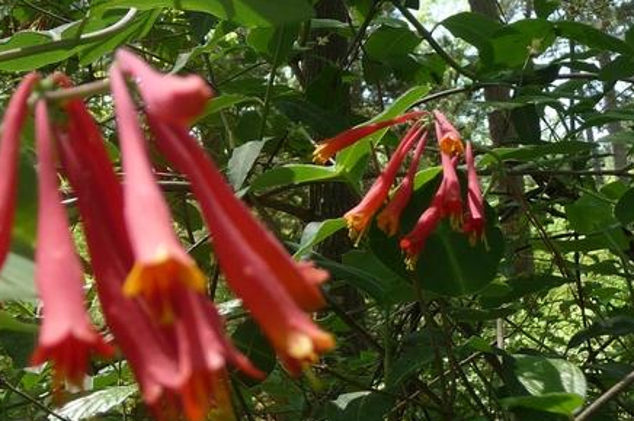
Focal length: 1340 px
From one end to the other, the red flower tube at (x=60, y=276) is roughly 4 centimetres.
The straight-line distance between the red tubular flower at (x=118, y=262) and the red flower tube at (x=60, y=276) is 2 centimetres.
Looking through the camera, the cluster of red flowers at (x=127, y=250) is about 21 centimetres away.
